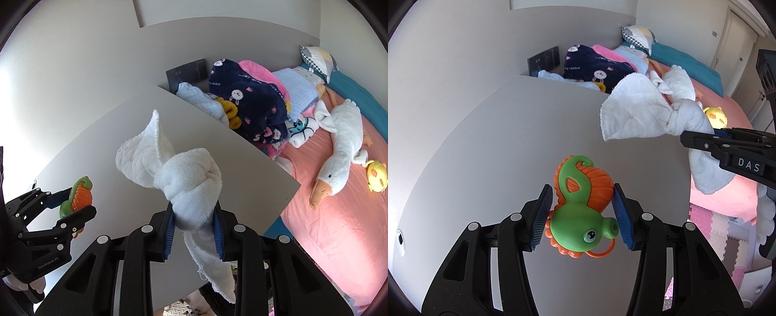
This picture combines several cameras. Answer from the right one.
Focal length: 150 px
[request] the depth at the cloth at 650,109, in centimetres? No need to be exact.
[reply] The cloth at 650,109 sits about 14cm away.
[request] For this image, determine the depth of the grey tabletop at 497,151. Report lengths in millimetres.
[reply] Around 225mm.
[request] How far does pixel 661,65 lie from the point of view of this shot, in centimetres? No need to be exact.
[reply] I'd say 120cm.
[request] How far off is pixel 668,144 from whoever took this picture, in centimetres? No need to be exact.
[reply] Its depth is about 25cm.
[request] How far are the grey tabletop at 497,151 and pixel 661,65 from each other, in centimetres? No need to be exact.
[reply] Best guess: 165cm.
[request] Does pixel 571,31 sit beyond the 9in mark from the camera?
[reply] yep
